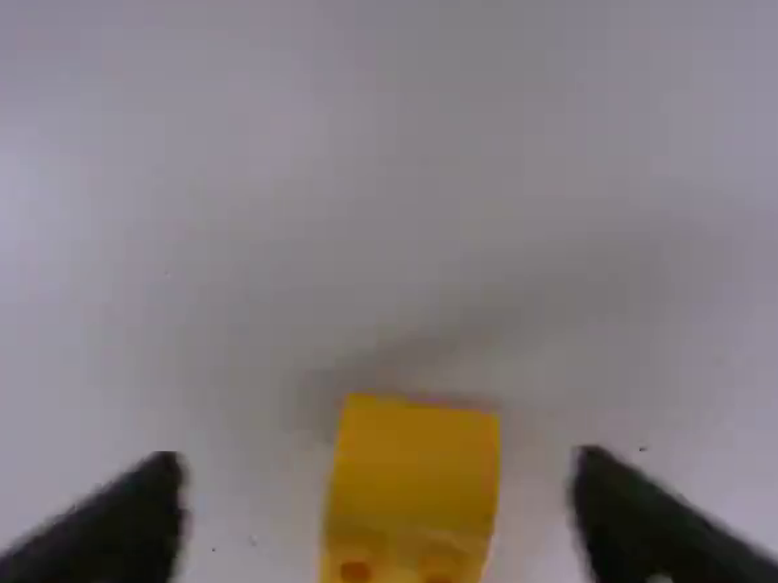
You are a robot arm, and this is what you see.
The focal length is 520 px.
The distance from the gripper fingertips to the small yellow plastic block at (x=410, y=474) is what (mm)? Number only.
6
